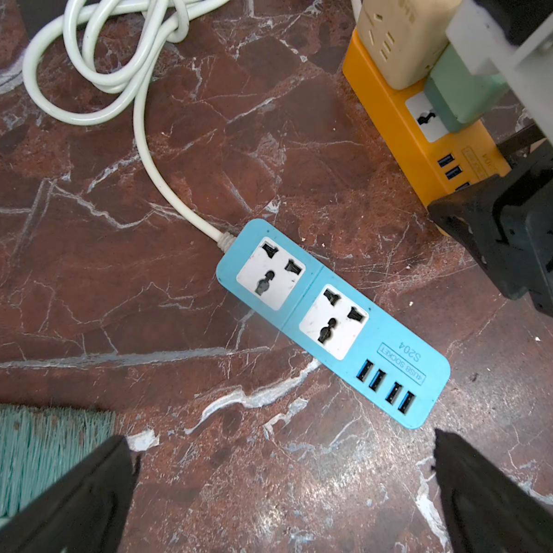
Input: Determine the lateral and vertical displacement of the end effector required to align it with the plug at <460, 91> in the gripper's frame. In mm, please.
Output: right by 113, then up by 97
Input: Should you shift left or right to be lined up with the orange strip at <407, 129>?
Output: right
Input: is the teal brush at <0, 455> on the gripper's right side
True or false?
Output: False.
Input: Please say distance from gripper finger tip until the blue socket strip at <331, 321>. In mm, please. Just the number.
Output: 108
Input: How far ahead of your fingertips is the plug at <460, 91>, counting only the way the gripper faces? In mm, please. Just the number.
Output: 162
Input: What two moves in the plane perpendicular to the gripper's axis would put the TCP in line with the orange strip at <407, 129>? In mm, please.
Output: right by 88, then up by 76
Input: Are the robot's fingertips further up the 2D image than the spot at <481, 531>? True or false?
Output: True.
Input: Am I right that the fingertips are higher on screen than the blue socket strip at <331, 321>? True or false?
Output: False.
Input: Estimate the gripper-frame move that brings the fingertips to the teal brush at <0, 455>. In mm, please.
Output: left by 179, then down by 95, then forward by 64
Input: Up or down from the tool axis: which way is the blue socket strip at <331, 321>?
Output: down
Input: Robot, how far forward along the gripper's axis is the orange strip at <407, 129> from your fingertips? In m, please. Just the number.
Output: 0.176
